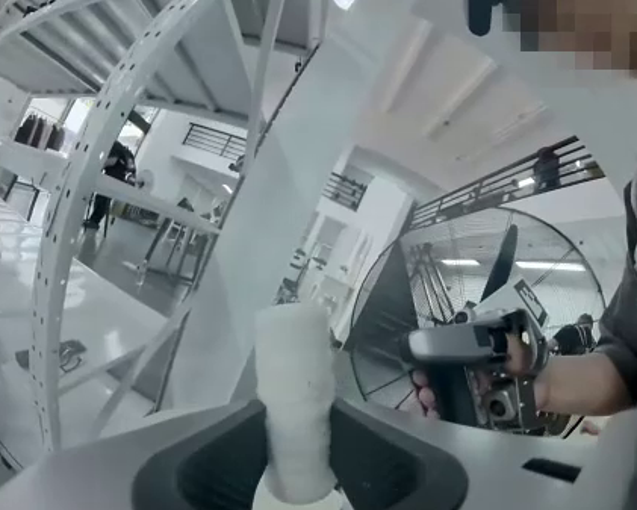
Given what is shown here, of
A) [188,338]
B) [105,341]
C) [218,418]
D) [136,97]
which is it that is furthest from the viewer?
[188,338]

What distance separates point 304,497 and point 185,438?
78 millimetres

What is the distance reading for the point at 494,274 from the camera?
556 mm

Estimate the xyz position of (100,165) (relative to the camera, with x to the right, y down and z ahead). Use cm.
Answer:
(-27.6, -12.7, 21.6)

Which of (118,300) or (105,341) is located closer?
(105,341)

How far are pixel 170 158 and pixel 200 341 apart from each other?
5.96m

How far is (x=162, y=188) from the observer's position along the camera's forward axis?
15.507ft

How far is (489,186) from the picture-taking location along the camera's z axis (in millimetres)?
3552

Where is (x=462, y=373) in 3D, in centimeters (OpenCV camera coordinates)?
(14.4, 11.1, 18.9)

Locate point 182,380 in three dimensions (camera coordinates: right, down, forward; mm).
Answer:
(-456, 418, 616)

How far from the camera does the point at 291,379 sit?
9.1 cm

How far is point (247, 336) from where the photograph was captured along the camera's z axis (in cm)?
63.9

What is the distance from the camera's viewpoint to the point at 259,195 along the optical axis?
0.65 m

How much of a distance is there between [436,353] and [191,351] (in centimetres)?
71.9

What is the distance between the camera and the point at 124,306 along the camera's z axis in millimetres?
668

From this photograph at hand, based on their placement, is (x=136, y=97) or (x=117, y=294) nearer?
(x=136, y=97)

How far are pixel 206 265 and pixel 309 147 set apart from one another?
1.543 feet

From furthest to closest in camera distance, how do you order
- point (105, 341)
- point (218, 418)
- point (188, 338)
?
point (188, 338) > point (105, 341) > point (218, 418)

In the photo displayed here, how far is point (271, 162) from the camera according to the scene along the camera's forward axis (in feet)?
2.15

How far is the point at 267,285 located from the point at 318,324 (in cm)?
57.0

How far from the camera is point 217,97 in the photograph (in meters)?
0.71

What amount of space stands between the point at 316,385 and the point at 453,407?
0.18 m
